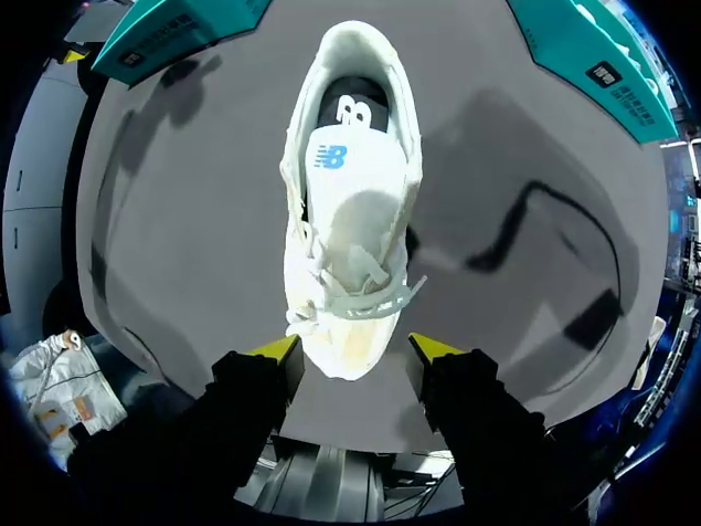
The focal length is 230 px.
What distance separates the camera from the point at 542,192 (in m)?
0.193

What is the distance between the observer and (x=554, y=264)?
20.4cm

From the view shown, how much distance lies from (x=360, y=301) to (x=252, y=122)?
23.2 cm

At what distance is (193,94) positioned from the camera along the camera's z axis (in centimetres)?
21.5

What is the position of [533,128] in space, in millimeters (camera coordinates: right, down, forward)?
(219, -158, 180)

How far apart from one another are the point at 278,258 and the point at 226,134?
16.5 centimetres

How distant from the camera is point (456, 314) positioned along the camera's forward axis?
0.743 feet

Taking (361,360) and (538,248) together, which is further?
(538,248)

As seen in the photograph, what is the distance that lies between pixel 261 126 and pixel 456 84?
226mm

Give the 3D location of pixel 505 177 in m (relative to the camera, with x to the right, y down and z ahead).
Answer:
(0.164, -0.089, 0.197)

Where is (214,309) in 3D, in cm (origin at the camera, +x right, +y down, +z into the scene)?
(-17.2, 6.1, 25.7)

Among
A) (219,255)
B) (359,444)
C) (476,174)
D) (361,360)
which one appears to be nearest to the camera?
(361,360)

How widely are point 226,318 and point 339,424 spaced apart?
8.07 inches

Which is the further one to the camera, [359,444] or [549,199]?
[359,444]

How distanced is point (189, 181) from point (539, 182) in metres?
0.426

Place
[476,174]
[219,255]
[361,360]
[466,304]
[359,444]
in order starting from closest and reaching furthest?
[361,360]
[476,174]
[466,304]
[219,255]
[359,444]

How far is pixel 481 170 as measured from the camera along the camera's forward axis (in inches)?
7.87

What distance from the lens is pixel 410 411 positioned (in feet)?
0.826

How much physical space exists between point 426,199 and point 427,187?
0.48 inches

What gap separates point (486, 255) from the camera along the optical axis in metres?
0.213

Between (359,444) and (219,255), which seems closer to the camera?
(219,255)

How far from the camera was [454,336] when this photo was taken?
230 mm

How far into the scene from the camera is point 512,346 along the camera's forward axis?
225 millimetres
